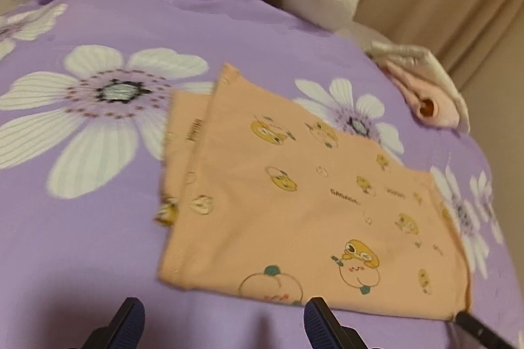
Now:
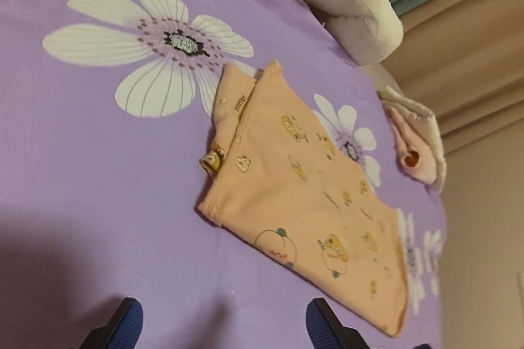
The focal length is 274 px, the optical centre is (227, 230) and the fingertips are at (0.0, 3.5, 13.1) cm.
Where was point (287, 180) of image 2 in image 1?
[268, 200]
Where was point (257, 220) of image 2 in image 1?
[235, 267]
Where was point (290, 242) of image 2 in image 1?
[288, 278]
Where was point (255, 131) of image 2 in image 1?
[213, 157]
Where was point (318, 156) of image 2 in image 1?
[313, 150]
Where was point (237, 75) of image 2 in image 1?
[187, 99]
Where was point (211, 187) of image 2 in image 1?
[167, 248]
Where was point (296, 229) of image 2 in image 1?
[294, 257]
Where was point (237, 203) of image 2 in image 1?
[204, 256]
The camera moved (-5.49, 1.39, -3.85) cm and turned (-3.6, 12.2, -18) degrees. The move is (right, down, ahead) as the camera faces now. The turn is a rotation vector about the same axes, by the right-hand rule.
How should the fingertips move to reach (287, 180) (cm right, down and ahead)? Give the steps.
In image 1: (268, 200)
Lens distortion: small
With the camera's turn undone = (268, 200) rotated by (3.6, -12.2, 18) degrees = (220, 188)
Disparity in x = 220 - 287 = -67 px
Pixels from centre = 220 - 227 = -7 px
Depth = (focal length × move right - pixels from centre × move ahead) / disparity = (274 × (-5.49) - (-7) × (-3.85)) / (-67) = (-1504.26 - 26.95) / (-67) = -1531.21 / (-67) = 22.9 cm
Right of the camera ≈ 5.2 cm
Down from the camera ≈ -4.3 cm
From the fingertips = (right, down, depth) - fingertips = (5.2, -4.3, 22.9) - (0.0, 3.5, 13.1) = (5.2, -7.8, 9.8) cm
Between the fingers? no
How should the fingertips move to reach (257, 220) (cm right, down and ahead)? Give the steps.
In image 1: (235, 267)
Lens distortion: small
With the camera's turn undone = (235, 267) rotated by (3.6, -12.2, 18) degrees = (168, 242)
Disparity in x = 168 - 257 = -89 px
Pixels from centre = 168 - 227 = -59 px
Depth = (focal length × move right - pixels from centre × move ahead) / disparity = (274 × (-5.49) - (-59) × (-3.85)) / (-89) = (-1504.26 - 227.15) / (-89) = -1731.41 / (-89) = 19.5 cm
Right of the camera = (x - centre x) × depth / focal length = (257 - 227) × 19.5 / 274 = 2.1 cm
Down from the camera = (y - centre y) × depth / focal length = (220 - 230) × 19.5 / 274 = -0.7 cm
From the fingertips = (right, down, depth) - fingertips = (2.1, -0.7, 19.5) - (0.0, 3.5, 13.1) = (2.1, -4.2, 6.4) cm
Between the fingers? no
